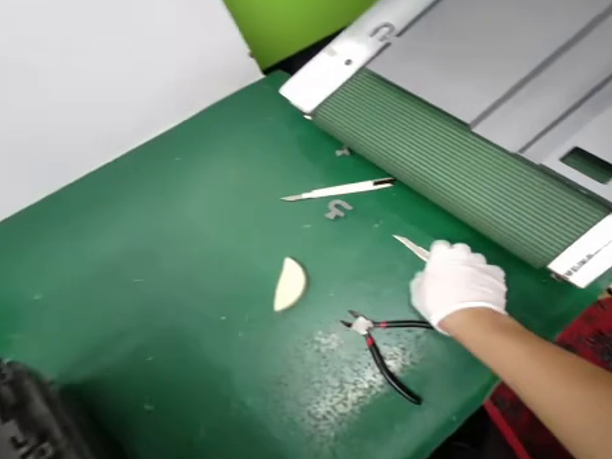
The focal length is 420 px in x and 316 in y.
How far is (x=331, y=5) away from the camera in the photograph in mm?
748

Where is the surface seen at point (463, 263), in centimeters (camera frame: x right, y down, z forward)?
(18.4, 5.2, 48.5)

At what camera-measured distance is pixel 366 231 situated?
0.612 m

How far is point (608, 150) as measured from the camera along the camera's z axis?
1.240ft

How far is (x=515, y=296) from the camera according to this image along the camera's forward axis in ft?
1.775

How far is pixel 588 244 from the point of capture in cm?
42.4

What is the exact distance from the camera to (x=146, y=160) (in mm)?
703

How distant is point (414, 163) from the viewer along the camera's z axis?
519 millimetres

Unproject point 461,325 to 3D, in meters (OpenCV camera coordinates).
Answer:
(0.154, 0.124, 0.422)

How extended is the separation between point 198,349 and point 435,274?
0.339 meters

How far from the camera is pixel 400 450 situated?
0.514 meters

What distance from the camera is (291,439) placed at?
544mm

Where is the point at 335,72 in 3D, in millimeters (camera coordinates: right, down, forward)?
(40, -292, 551)

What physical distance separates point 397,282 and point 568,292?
0.698ft

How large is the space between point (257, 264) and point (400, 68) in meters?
0.409
